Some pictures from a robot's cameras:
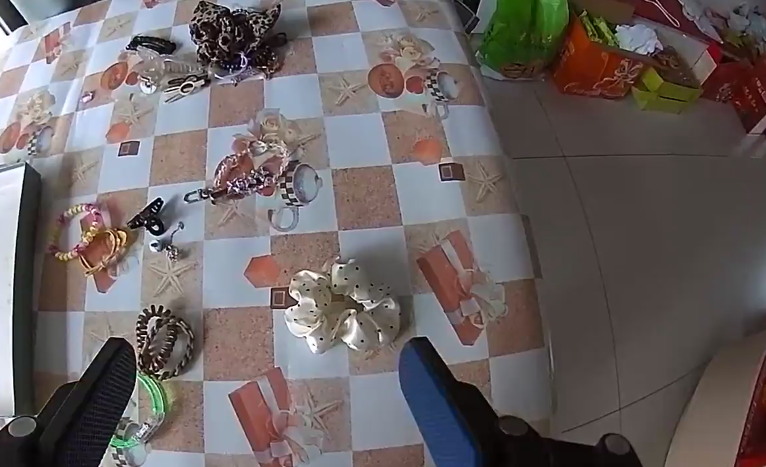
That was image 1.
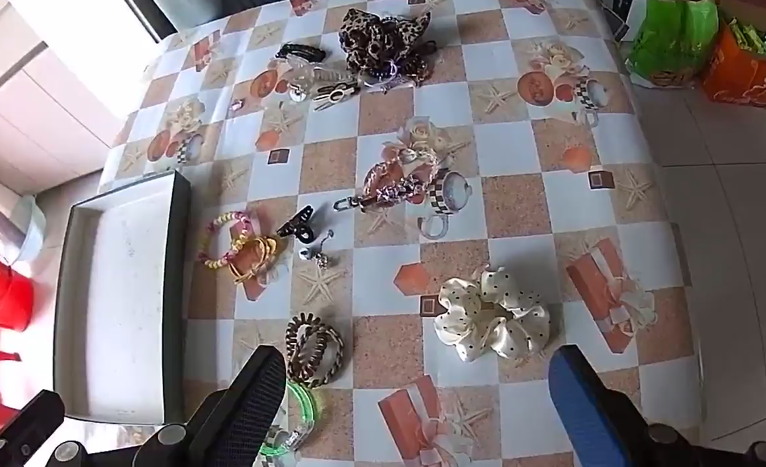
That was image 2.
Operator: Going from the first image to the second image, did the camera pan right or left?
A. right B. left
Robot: B
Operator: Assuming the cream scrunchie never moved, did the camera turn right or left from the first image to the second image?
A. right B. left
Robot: B
